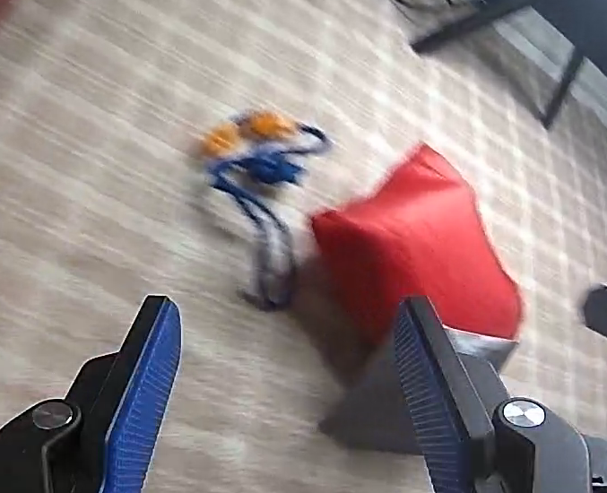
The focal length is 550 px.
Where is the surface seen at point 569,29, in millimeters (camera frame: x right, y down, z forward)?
(310, -241, 547)

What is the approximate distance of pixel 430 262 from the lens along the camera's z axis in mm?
239

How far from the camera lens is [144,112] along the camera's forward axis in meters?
0.245

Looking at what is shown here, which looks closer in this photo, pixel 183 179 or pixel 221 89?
pixel 183 179

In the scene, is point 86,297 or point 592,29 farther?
point 592,29

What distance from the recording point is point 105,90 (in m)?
0.238

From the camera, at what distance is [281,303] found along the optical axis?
246 mm

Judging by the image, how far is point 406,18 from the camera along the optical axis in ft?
1.361

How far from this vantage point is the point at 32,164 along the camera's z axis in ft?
0.672

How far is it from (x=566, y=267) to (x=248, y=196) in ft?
0.890

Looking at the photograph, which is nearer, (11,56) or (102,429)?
(102,429)

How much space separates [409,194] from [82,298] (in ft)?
0.490

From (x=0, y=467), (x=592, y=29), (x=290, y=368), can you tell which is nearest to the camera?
(x=0, y=467)

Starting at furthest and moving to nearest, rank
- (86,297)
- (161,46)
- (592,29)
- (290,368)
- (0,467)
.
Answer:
1. (592,29)
2. (161,46)
3. (290,368)
4. (86,297)
5. (0,467)

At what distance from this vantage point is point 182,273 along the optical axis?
0.737 ft

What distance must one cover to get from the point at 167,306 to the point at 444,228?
0.557ft

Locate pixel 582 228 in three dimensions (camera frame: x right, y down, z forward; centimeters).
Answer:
(24.0, -1.0, 43.4)

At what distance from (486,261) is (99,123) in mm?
191

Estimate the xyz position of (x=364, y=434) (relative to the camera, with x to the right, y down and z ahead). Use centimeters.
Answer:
(2.7, 8.4, 23.6)

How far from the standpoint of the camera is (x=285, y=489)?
21.0cm

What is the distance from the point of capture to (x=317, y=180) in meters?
0.288

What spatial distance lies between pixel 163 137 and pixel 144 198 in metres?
0.035

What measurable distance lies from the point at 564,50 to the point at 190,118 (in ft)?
1.611
